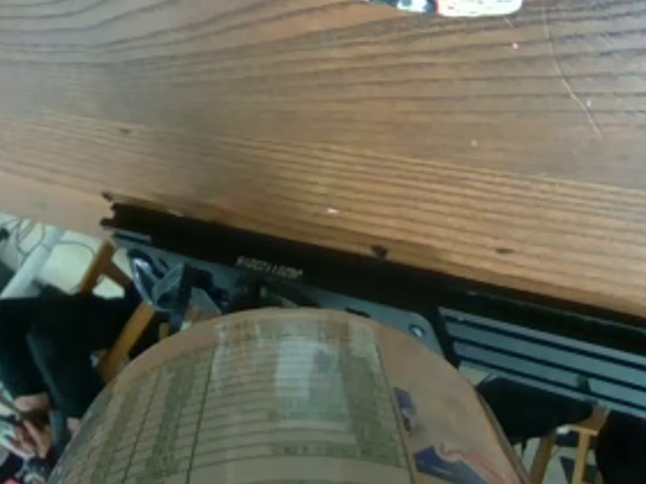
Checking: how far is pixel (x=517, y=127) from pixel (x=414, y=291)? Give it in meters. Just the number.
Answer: 0.135
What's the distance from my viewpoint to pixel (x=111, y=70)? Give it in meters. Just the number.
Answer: 0.377
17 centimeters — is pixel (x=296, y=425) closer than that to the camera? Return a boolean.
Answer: True
